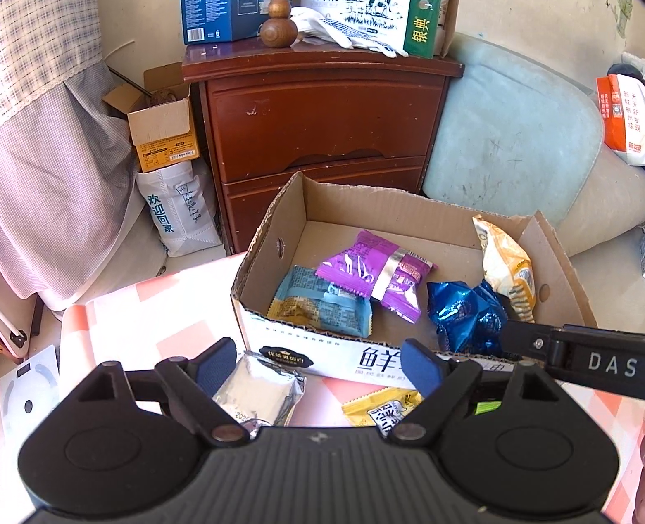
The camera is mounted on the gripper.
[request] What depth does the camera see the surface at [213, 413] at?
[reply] 64 mm
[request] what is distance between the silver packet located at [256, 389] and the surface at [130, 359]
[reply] 133 mm
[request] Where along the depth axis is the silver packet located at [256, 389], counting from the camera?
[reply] 207 mm
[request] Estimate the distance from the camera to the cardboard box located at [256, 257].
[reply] 223 mm
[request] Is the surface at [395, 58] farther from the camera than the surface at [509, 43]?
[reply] no
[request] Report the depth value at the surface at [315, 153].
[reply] 520 mm
